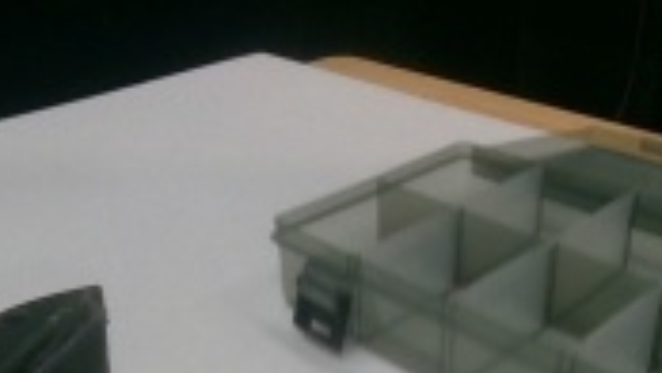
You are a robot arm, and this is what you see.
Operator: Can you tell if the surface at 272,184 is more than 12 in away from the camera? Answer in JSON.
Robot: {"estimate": true}
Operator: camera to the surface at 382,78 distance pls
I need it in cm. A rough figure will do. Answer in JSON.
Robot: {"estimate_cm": 74}
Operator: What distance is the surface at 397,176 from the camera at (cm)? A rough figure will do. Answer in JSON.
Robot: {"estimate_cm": 40}
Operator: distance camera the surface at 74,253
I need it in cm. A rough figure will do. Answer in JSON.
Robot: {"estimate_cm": 42}
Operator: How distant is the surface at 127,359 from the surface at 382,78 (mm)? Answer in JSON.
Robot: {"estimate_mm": 456}
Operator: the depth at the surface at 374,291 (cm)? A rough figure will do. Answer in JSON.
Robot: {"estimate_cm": 31}
